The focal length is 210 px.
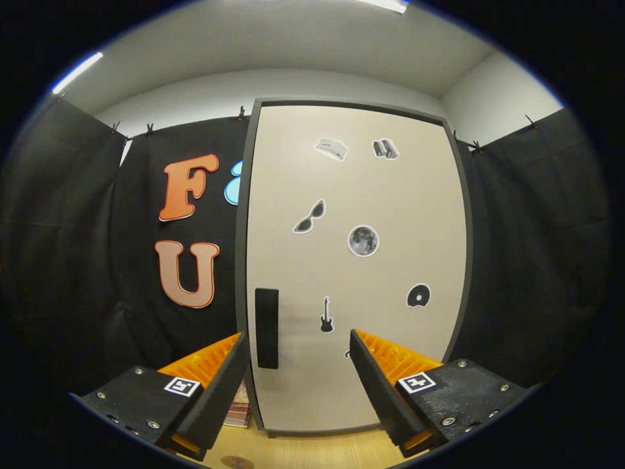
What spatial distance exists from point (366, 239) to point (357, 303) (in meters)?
0.103

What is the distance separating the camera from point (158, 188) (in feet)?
2.441

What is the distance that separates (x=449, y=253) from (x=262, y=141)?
36.4 centimetres

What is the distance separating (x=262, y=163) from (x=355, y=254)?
201mm

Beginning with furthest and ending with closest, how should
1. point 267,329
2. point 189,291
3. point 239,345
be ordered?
point 189,291
point 267,329
point 239,345

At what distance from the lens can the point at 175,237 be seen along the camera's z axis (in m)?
0.733

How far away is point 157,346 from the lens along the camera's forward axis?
690 mm

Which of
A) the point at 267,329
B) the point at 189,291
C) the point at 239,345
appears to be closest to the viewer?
the point at 239,345

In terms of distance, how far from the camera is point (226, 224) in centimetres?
75.8

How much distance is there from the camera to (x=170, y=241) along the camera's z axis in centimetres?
72.7

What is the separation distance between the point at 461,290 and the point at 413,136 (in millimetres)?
318

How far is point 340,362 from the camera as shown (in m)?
0.265

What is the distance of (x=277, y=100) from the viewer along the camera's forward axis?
0.308m

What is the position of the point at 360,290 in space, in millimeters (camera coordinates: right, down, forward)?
(68, 88, 272)

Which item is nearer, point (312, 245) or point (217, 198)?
point (312, 245)

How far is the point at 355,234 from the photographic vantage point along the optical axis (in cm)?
28.0

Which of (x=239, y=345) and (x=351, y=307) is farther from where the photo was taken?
(x=351, y=307)

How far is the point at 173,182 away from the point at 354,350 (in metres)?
0.979

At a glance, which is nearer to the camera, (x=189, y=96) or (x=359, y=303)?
(x=359, y=303)

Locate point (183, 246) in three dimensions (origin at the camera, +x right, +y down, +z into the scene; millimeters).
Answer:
(-530, 54, 734)

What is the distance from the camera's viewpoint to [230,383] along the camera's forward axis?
8.2cm

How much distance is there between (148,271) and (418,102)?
2.436 metres

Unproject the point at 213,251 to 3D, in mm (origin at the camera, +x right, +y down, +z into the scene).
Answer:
(-386, 73, 737)
